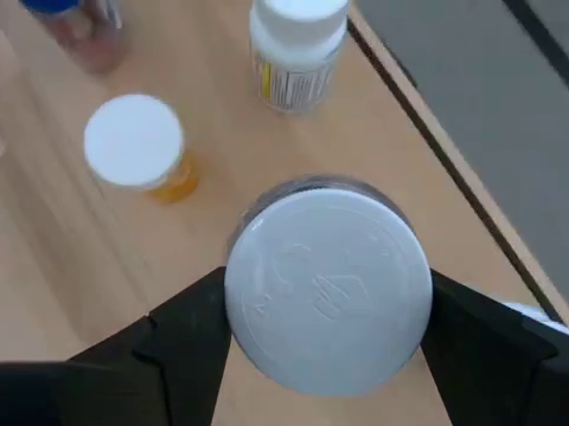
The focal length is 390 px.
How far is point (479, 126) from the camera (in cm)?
121.0
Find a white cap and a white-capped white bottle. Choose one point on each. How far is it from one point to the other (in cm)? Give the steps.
White cap: pixel (133, 130), depth ≈ 18.3 cm
White-capped white bottle: pixel (296, 25), depth ≈ 17.1 cm
Gap across the image ≈ 8.9 cm
Depth gap = 18.3 − 17.1 = 1.2 cm
Distance = √(gap across the image² + depth gap²) = √(8.9² + 1.2²) = 9.0 cm
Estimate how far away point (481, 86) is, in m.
1.232
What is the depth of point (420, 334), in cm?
8.9
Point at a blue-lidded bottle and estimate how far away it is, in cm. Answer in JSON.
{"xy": [81, 21], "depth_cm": 20.1}
